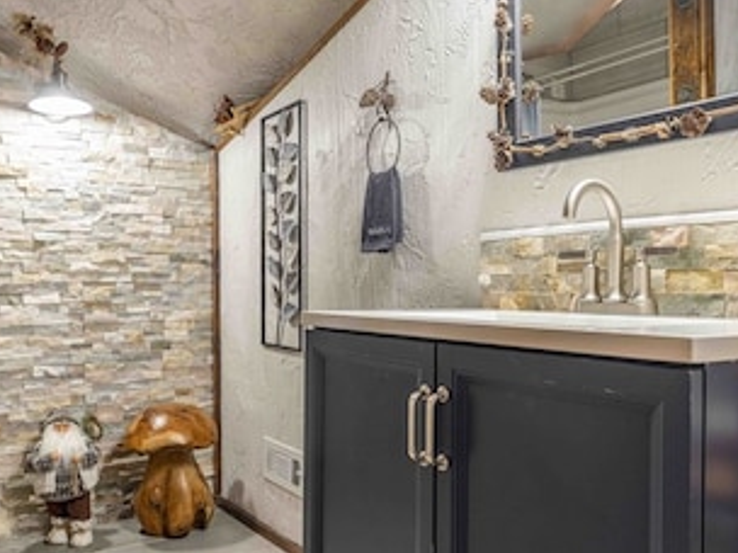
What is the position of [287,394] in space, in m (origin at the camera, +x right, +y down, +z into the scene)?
(-0.33, 0.47, 2.88)

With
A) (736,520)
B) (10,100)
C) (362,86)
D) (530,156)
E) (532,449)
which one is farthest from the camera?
(10,100)

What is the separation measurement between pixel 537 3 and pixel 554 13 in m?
0.06

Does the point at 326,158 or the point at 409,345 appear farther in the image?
the point at 326,158

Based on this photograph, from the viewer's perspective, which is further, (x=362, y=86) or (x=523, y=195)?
(x=362, y=86)

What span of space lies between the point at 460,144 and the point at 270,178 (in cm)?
116

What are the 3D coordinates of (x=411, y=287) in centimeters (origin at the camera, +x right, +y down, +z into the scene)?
(13, 3, 225)

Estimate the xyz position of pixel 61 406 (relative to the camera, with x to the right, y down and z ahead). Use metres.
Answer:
(-1.35, 0.57, 3.13)

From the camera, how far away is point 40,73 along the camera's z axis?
10.2 feet

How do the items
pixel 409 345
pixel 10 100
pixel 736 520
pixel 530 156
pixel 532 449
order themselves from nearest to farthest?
pixel 736 520
pixel 532 449
pixel 409 345
pixel 530 156
pixel 10 100

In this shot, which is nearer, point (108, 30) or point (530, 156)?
point (530, 156)

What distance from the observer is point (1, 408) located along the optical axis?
2998 millimetres

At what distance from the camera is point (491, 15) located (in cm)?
192

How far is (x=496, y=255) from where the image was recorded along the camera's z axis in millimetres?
1923

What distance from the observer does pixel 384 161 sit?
233cm

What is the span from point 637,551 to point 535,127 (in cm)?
114

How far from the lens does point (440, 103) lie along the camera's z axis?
2103mm

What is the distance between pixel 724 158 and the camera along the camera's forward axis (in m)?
1.43

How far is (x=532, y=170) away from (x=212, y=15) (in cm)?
140

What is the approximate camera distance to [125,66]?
117 inches

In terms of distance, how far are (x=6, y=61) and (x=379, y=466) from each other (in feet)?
8.58

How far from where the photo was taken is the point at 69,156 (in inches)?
124

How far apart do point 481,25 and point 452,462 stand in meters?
1.24
